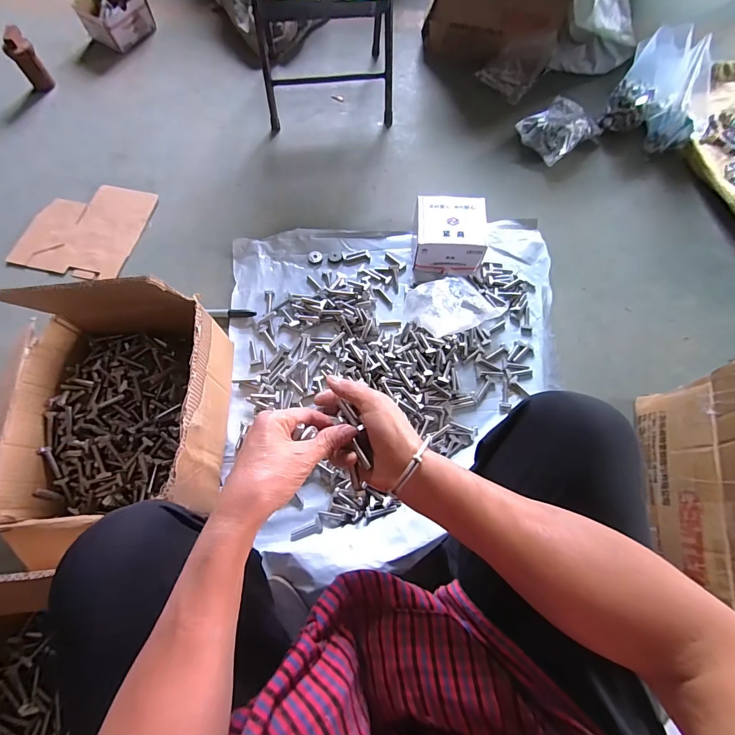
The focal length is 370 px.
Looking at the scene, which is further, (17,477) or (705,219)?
(705,219)

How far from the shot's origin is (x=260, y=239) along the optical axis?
33.67 inches

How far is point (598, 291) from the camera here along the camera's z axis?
2.667 ft

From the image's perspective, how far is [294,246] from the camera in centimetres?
85.3

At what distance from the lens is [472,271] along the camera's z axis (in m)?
0.83

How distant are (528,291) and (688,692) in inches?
27.93

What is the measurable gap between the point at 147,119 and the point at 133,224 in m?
0.38

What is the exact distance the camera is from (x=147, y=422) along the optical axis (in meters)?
0.60

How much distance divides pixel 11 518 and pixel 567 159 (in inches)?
51.46

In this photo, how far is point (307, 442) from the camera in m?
0.31

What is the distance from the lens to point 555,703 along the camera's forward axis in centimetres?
28.8

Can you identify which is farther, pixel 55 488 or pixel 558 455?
pixel 55 488

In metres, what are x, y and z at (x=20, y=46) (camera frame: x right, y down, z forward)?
(-0.914, -0.848, 0.982)

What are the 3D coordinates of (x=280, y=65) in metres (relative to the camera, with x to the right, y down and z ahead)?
(-0.261, -0.908, 1.121)

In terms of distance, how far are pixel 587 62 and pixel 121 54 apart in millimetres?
1366

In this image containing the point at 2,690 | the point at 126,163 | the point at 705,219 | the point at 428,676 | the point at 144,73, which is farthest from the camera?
the point at 144,73

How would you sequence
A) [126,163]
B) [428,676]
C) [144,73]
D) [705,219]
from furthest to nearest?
[144,73] → [126,163] → [705,219] → [428,676]

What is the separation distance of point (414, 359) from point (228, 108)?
902 millimetres

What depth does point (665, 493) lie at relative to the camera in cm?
58.4

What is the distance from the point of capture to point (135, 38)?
3.710 feet

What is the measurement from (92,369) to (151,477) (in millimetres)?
221

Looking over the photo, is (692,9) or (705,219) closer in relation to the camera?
(705,219)

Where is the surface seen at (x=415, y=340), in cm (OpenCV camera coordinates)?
(9.6, -5.3, 74.6)
